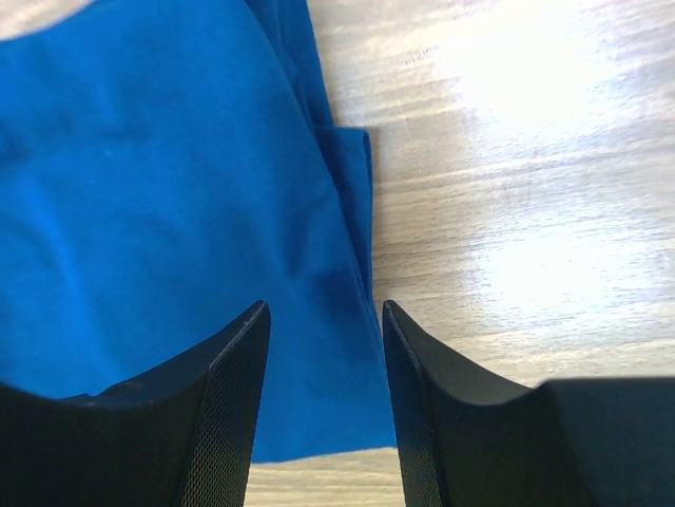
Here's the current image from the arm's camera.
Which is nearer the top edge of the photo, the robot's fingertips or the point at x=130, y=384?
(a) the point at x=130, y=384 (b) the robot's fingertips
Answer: b
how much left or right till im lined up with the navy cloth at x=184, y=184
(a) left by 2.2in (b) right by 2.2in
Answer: a
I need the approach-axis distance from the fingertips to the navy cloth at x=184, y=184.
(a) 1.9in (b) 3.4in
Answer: a
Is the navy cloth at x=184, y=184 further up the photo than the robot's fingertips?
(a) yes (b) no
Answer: a
